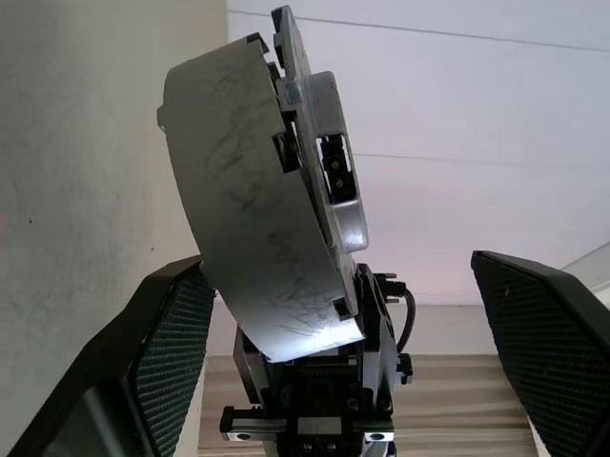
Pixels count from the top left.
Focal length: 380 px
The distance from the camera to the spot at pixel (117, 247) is 23.8 centimeters.
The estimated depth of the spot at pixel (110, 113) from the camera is 21.8 centimeters.
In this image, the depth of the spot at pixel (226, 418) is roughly 16.8 centimeters.
